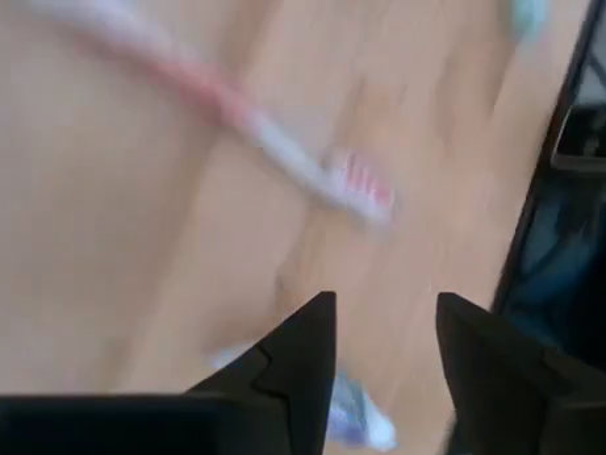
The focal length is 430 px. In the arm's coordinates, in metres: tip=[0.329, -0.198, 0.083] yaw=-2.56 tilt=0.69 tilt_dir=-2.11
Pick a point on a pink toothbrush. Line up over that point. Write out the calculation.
Pink toothbrush: at (255, 125)
Spot straight below the gripper: (254, 275)
Offset right in the picture: about -0.001 m
Offset up in the picture: about 0.060 m
Picture right, in the arm's axes = (cos(yaw), sin(yaw)) = (cos(-2.56), sin(-2.56)) = (-0.836, -0.549)
Picture up, in the arm's axes = (-sin(yaw), cos(yaw)) = (0.549, -0.836)
Move = offset right * picture right + offset up * picture up = -0.001 * (-0.836, -0.549) + 0.060 * (0.549, -0.836) = (0.034, -0.050) m
Goal = tip + move = (0.329, -0.198) + (0.034, -0.050) = (0.363, -0.248) m
Length of the move = sqrt(0.034^2 + (-0.050)^2) = 0.060 m
Lined up already (within 0.02 m)? 0.060 >= 0.02, so no
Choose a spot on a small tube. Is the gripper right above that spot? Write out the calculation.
Small tube: at (350, 414)
Spot straight below the gripper: (254, 275)
Offset right in the picture: about 0.037 m
Offset up in the picture: about -0.065 m
Picture right, in the arm's axes = (cos(yaw), sin(yaw)) = (cos(-2.56), sin(-2.56)) = (-0.836, -0.549)
Picture up, in the arm's axes = (-sin(yaw), cos(yaw)) = (0.549, -0.836)
Move = offset right * picture right + offset up * picture up = 0.037 * (-0.836, -0.549) + (-0.065) * (0.549, -0.836) = (-0.067, 0.034) m
Goal = tip + move = (0.329, -0.198) + (-0.067, 0.034) = (0.262, -0.164) m
Length of the move = sqrt((-0.067)^2 + 0.034^2) = 0.075 m
Lined up (within 0.02 m)? 0.075 >= 0.02, so no
